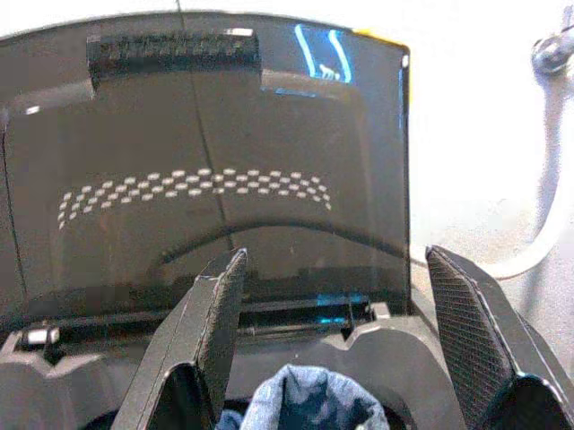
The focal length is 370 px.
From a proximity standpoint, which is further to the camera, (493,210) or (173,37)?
(493,210)

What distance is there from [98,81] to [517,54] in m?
0.546

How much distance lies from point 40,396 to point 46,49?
329 mm

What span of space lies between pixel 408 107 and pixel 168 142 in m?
0.230

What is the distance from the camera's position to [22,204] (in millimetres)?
356

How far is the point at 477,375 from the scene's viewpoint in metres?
0.078

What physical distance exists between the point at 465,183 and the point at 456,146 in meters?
0.058

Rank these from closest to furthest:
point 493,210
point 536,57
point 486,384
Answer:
point 486,384 < point 536,57 < point 493,210

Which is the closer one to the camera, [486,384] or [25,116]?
[486,384]

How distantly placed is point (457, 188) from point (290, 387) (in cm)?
39.6

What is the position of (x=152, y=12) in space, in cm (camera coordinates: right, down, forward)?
(-12.4, -18.1, 32.6)

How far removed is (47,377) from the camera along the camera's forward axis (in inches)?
13.91

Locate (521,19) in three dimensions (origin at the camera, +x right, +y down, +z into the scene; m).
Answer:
(0.324, -0.273, 0.510)

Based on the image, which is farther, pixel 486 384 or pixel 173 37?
pixel 173 37

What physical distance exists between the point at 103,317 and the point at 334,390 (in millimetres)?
242

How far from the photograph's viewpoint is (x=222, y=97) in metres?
0.340

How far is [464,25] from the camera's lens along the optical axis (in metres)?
0.523

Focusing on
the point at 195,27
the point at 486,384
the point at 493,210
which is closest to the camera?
the point at 486,384

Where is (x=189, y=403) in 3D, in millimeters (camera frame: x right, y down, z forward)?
(-20, 38, 72)

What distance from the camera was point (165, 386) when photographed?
0.214 ft

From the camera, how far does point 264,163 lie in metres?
0.355

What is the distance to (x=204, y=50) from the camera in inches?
13.05

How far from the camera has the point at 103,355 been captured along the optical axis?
0.364 meters
